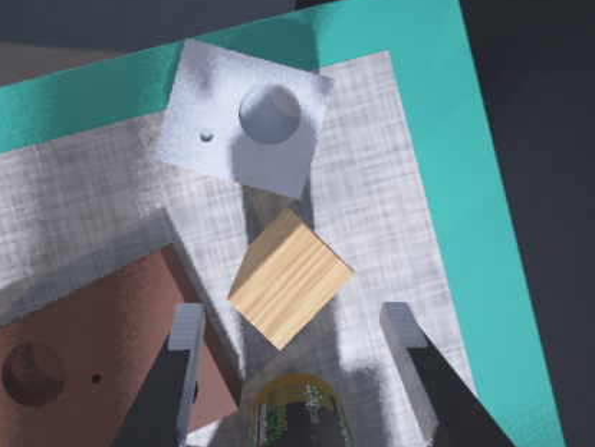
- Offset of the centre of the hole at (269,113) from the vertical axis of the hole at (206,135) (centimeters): 3.6 centimeters
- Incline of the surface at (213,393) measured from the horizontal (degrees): 0 degrees
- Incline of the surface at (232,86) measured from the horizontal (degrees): 0 degrees
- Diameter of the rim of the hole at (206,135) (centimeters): 0.7 centimeters
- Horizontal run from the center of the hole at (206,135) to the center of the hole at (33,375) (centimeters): 18.1 centimeters
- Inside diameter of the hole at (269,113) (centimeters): 3.4 centimeters
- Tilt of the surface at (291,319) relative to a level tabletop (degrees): 0 degrees
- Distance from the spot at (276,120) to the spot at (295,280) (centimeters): 11.2 centimeters
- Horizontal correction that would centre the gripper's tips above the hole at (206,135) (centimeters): 7.7 centimeters
